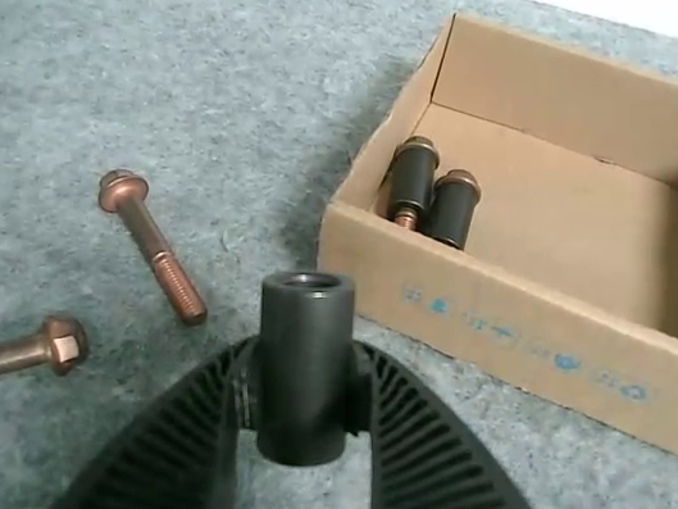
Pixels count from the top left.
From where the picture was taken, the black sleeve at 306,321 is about 11.3cm away.
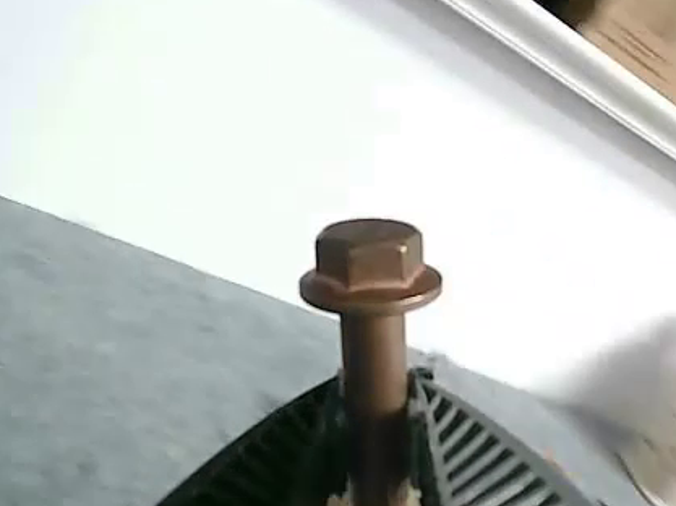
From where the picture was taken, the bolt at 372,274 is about 11.4cm away.
